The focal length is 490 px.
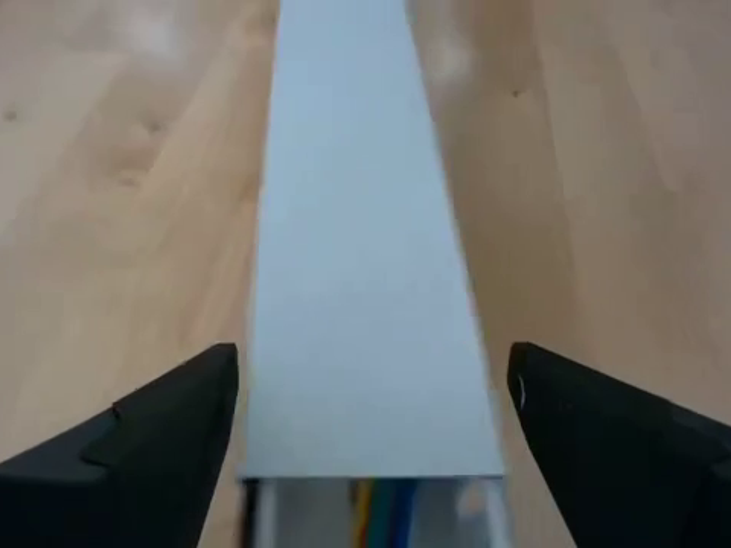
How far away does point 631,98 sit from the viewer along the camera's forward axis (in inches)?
10.11

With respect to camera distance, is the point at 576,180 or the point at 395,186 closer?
the point at 395,186

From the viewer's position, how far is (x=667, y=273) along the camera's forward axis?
0.626 feet

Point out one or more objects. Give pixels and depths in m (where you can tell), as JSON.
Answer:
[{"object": "flat cover", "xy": [363, 306], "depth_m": 0.110}, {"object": "cables", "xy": [370, 500]}]

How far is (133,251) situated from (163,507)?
13.4 centimetres

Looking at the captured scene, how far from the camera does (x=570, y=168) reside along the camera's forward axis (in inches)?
8.78

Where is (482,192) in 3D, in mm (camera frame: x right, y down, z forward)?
(48, -34, 210)

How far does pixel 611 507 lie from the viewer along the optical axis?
7.7cm

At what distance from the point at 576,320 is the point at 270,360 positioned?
0.119 meters

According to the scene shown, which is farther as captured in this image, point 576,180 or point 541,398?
point 576,180

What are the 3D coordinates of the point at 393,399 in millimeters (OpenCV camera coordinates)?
(5, 25, 98)

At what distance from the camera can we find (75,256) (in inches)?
7.00

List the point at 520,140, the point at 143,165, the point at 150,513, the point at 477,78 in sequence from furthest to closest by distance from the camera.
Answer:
the point at 477,78
the point at 520,140
the point at 143,165
the point at 150,513

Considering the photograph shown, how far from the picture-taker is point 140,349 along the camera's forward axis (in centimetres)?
15.7

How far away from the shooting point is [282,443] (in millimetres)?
91

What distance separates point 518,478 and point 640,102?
205 millimetres

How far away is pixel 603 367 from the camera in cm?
16.5

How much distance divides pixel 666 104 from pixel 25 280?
11.78 inches
